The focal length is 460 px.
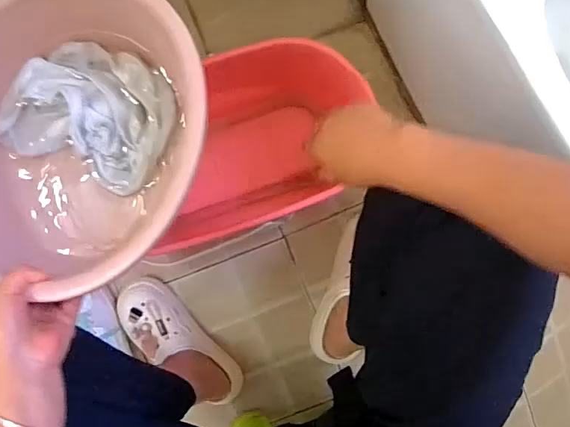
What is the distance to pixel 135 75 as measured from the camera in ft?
1.469

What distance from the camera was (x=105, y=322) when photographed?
2.306 ft

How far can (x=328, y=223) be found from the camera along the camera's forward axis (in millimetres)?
772

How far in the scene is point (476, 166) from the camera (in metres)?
0.315

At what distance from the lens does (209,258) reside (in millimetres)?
745

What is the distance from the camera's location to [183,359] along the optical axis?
25.30 inches

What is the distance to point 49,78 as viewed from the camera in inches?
17.32

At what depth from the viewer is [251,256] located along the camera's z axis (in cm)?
76.2

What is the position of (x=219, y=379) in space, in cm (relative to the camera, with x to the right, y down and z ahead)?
(-9.7, 25.7, 66.7)

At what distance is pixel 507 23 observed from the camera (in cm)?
38.7
